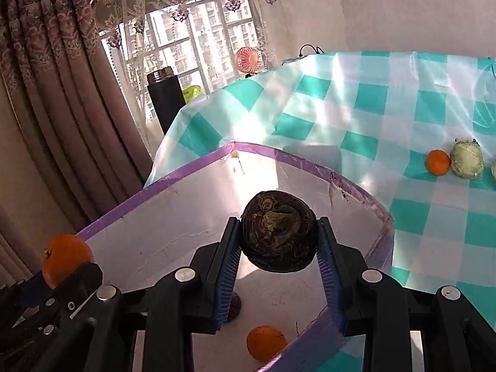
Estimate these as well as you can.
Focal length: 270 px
Tell which is farther away: the small orange seen at (267, 342) or the dark brown wrinkled fruit seen at (279, 227). Reply in plain English.
Answer:
The more distant is the small orange.
Please work out how wide the dark brown wrinkled fruit seen at (279, 227) is. (Unit: centimetres) Reply in plain English.
Answer:
3.3cm wide.
